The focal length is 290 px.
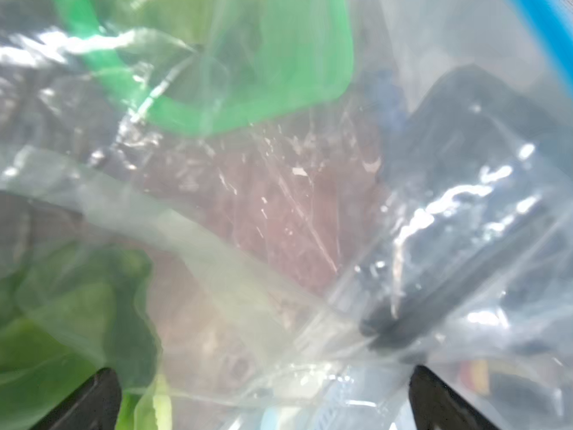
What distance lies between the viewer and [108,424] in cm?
8.5

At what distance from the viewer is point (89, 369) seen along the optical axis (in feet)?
0.498

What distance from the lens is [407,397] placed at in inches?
9.26

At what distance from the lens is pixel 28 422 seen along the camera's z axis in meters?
0.135

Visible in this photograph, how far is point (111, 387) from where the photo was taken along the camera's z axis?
88 mm
